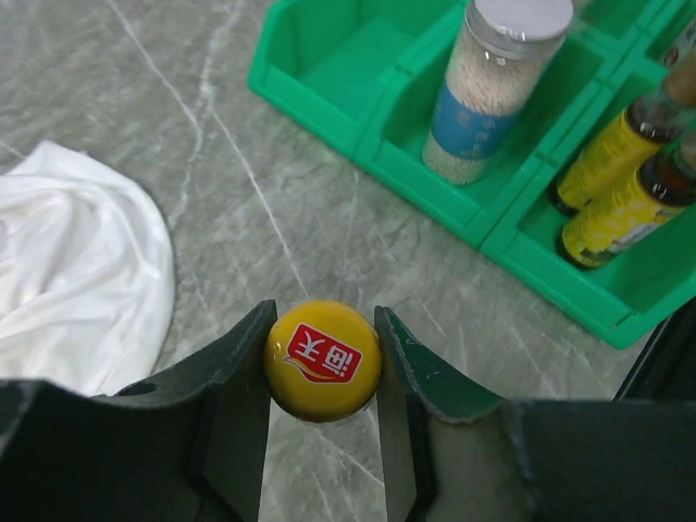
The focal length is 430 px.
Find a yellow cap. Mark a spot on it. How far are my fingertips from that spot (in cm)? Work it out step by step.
Where the fingertips would meet: pixel (329, 314), depth ≈ 14.9 cm
Yellow cap: pixel (322, 361), depth ≈ 11.6 cm
Ahead = object depth - fingertip depth = 11.6 - 14.9 = -3.3 cm
Right of the fingertips ≈ -0.1 cm
Down from the fingertips ≈ 0.9 cm
Total distance = √(ahead² + right² + down²) = √((-3.3)² + (-0.1)² + 0.9²) = 3.4 cm
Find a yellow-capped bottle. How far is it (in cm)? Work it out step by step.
Pixel: (648, 196)
Edges: (619, 179), (654, 230)
Size in pixels = √((654 - 619)² + (230 - 179)²) = 62 px
Real size ≈ 3.8 cm
Distance = focal length × real size / size in pixels = 430 × 3.8 / 62 = 26.4 cm
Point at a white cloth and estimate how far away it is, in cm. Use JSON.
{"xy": [88, 260], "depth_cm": 32.2}
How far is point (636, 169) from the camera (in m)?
0.26
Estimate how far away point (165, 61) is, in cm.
41.3
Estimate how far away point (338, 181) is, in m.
0.37
